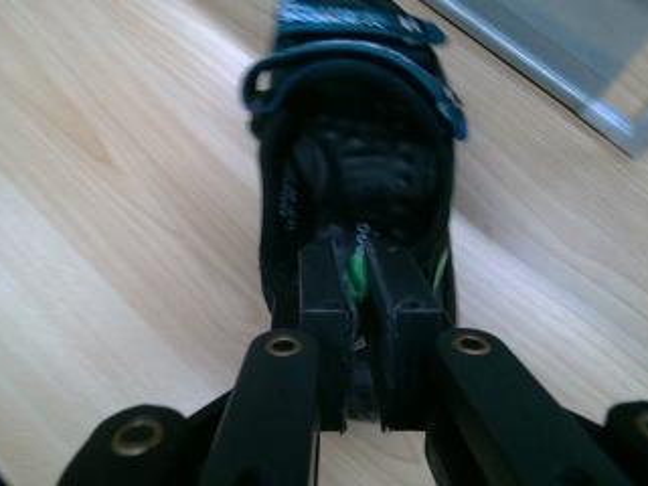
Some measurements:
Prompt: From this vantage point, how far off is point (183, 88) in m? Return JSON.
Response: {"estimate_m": 0.221}

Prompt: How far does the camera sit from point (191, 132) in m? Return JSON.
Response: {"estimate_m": 0.216}

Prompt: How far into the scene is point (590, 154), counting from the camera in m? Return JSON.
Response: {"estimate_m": 0.225}

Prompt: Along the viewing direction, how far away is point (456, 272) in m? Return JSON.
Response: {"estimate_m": 0.206}

